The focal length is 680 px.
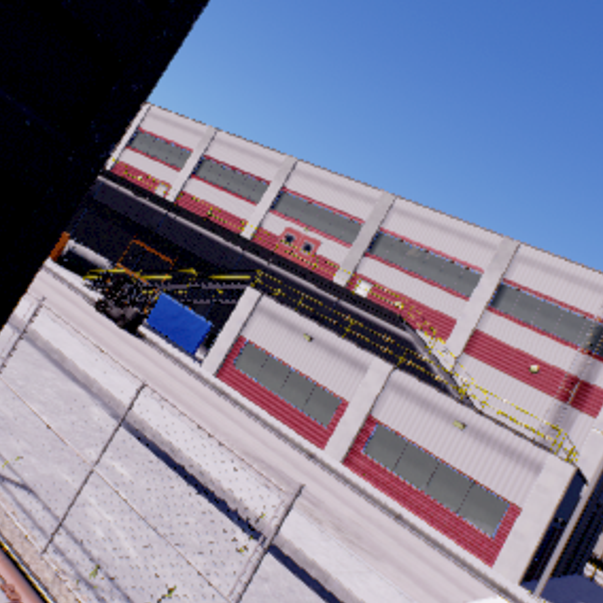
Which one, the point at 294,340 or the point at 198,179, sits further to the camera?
the point at 198,179

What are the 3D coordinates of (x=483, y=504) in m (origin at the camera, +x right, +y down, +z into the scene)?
(6.99, 7.86, 29.59)

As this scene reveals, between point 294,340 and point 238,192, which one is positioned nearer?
point 294,340

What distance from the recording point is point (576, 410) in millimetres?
36707

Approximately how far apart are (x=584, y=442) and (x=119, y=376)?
25.5 meters

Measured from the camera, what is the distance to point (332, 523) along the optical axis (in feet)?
63.3

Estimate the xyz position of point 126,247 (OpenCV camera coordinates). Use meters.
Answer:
(-13.78, -4.30, 51.54)

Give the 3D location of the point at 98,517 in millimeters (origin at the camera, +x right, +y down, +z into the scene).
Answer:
(-2847, 2932, 9553)

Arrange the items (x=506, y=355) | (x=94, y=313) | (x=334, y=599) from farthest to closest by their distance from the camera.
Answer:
(x=506, y=355)
(x=94, y=313)
(x=334, y=599)

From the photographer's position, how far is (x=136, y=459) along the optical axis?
14.3 meters

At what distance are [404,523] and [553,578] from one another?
719 inches

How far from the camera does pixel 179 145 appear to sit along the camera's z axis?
52603mm

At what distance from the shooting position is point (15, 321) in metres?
18.3

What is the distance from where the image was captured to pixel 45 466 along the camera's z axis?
10.1m

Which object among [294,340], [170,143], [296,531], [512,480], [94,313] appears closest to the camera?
[296,531]

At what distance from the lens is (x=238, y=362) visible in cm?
3571

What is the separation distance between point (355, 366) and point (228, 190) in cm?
2122

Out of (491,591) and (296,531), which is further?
(491,591)

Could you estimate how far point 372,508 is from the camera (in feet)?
86.7

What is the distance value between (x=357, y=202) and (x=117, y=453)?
109 ft

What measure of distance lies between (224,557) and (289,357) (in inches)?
889

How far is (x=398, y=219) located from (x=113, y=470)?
3321cm

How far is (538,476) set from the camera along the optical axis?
2901cm
